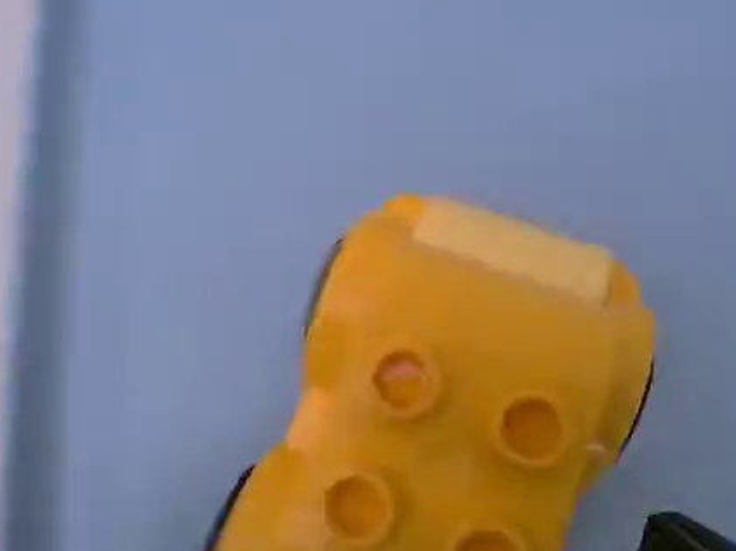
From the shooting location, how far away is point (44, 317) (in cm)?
16.0

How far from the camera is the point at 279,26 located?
0.569 feet

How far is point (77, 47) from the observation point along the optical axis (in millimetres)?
178

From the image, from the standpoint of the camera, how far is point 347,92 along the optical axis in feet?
0.550

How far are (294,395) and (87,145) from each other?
0.082 metres

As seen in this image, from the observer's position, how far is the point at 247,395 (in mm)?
147

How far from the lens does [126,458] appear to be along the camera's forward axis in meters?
0.143

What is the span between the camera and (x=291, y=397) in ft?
0.481

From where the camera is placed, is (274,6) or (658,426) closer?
(658,426)

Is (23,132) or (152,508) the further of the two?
(23,132)

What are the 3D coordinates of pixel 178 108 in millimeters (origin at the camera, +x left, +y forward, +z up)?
(47, 168, 41)

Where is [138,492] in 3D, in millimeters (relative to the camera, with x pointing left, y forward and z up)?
(49, 141, -47)

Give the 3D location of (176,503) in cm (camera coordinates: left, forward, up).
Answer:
(4.1, 14.0, -4.8)

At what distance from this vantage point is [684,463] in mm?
140

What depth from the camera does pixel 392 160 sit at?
0.162m

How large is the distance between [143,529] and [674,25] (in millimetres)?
167

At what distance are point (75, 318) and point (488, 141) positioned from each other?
4.14 inches

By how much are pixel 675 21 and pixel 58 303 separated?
0.163 meters

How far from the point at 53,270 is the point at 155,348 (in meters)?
0.038

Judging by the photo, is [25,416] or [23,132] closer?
[25,416]

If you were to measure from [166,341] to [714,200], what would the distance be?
12.5 cm
